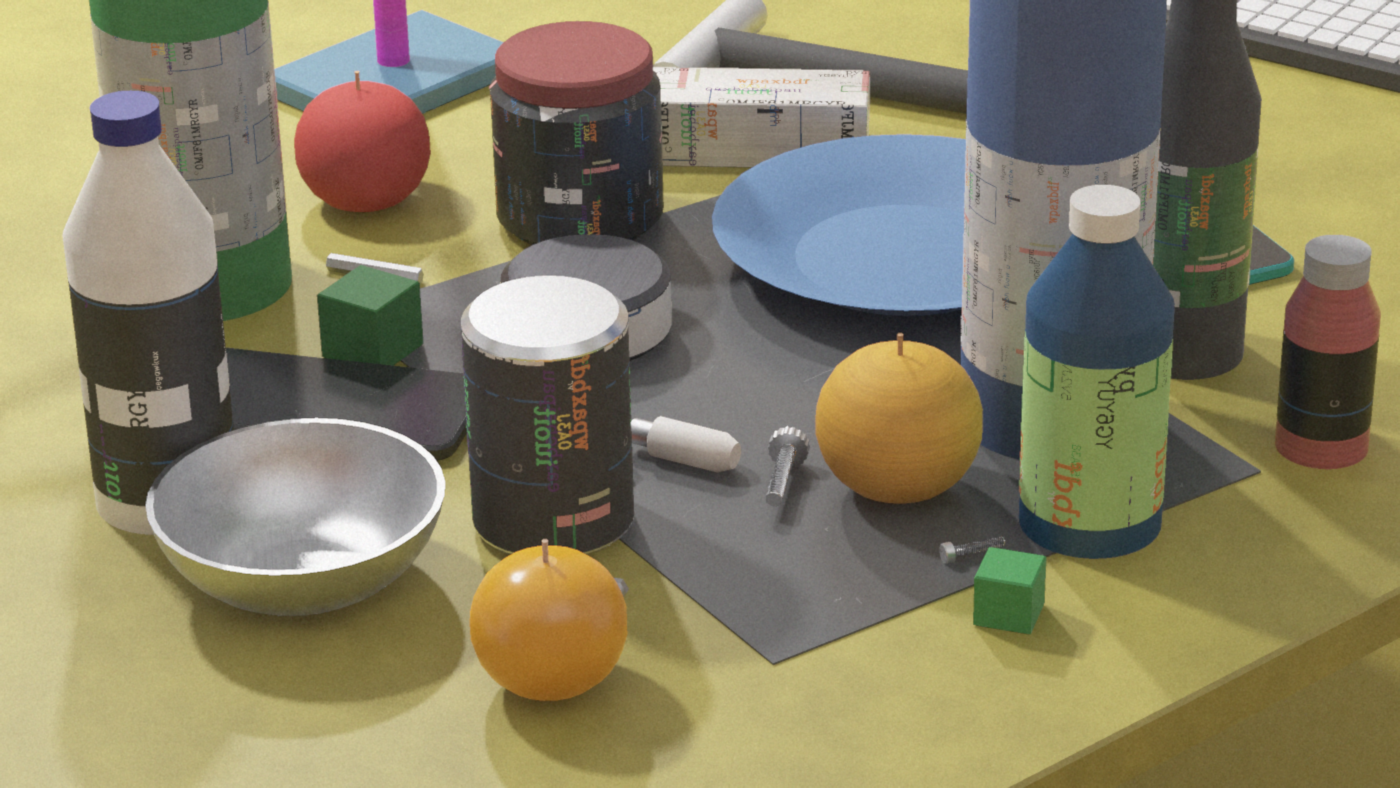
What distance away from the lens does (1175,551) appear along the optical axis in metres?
1.528

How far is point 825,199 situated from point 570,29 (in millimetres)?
163

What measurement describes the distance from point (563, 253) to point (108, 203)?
0.295 metres

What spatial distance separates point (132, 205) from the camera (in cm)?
148.4

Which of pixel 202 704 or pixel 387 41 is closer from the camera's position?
pixel 202 704

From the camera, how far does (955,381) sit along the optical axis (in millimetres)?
1537

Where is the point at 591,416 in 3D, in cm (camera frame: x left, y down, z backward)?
(4.8, 1.0, -149.2)

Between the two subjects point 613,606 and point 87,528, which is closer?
point 613,606

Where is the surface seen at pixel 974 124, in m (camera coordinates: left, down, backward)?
(-0.124, -0.122, -1.539)

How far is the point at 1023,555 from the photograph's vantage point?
147.9cm

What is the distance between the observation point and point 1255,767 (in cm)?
262.0

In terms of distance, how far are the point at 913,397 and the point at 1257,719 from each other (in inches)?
48.34

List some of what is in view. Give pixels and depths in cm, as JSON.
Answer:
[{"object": "cube", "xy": [1009, 590], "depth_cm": 146.3}, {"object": "jar", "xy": [576, 132], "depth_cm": 174.8}]

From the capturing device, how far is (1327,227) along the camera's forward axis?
180.1cm

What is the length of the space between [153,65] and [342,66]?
0.314 meters

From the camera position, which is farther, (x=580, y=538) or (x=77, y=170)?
(x=77, y=170)

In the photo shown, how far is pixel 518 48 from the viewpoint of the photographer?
5.832ft

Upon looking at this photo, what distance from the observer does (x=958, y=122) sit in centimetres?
192.1
